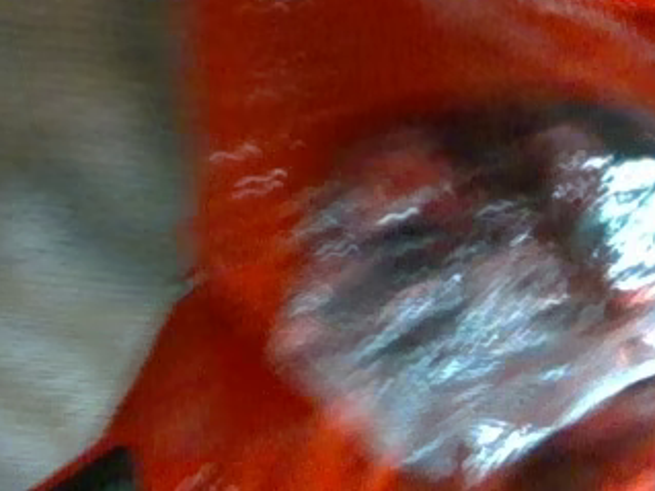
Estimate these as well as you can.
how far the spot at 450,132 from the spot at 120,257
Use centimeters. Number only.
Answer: 7.8
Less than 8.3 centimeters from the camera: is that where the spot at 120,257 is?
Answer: no
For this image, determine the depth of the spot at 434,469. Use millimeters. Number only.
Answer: 110
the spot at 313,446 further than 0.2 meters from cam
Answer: no
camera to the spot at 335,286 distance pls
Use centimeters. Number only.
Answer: 10.1
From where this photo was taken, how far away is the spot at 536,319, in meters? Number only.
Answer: 0.095
